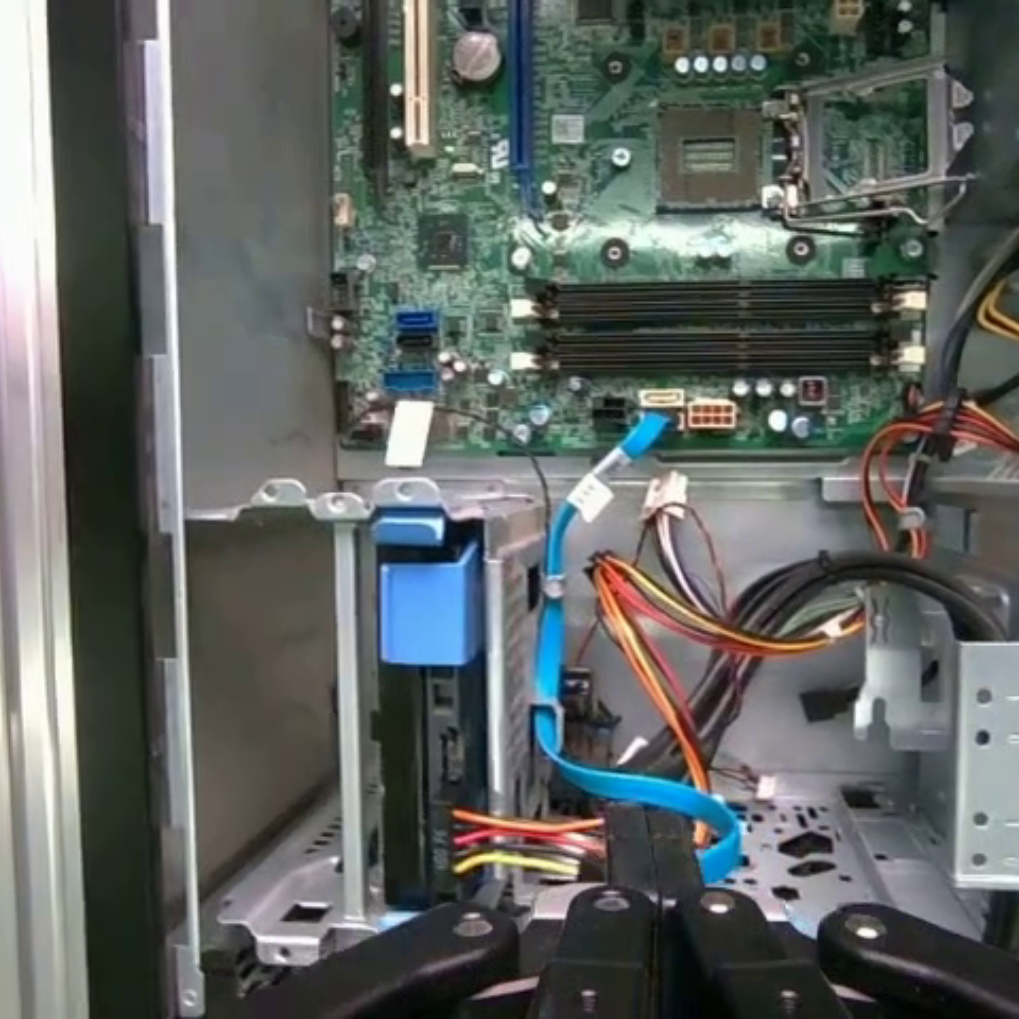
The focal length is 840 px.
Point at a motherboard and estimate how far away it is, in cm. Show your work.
Pixel: (614, 211)
Endpoints: (336, 228), (930, 228)
Apparent size = 930 − 336 = 594 px
Physical size ≈ 24.3 cm
Depth = focal length × physical size / apparent size = 840 × 24.3 / 594 = 34.4 cm
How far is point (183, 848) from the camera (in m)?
0.21
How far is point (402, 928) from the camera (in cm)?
10.2
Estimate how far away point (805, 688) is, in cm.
36.2
